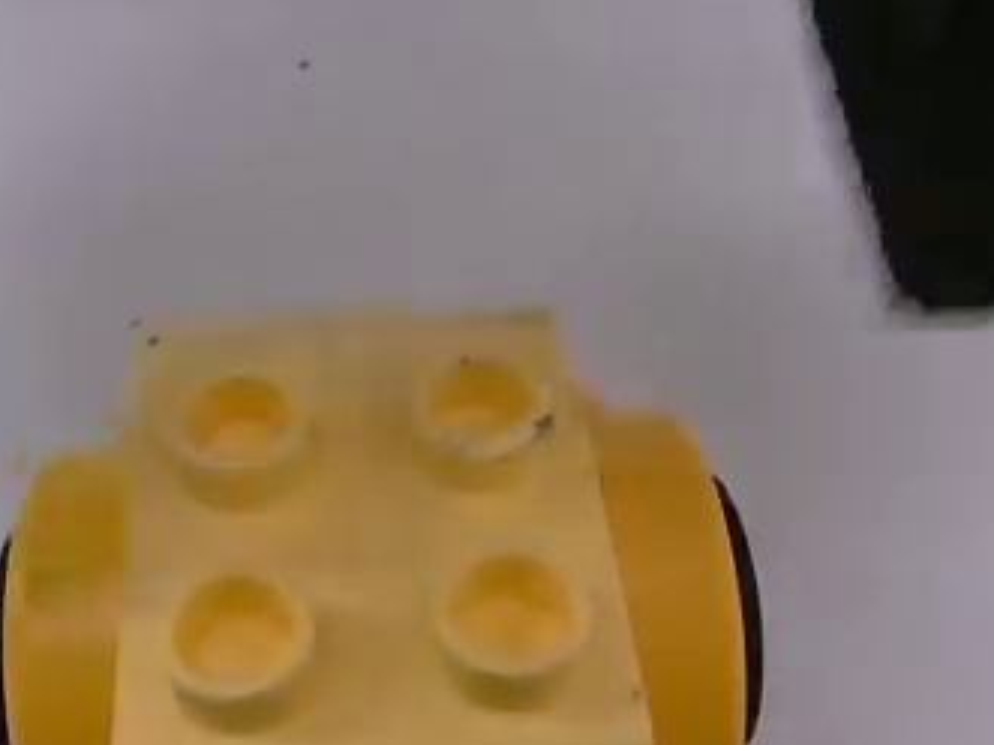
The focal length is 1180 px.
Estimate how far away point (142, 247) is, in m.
0.164
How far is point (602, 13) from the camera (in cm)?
19.9
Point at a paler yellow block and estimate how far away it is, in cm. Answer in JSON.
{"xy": [382, 683], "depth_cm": 7.3}
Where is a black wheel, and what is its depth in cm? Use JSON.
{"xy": [734, 527], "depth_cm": 9.6}
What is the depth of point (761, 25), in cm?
19.5
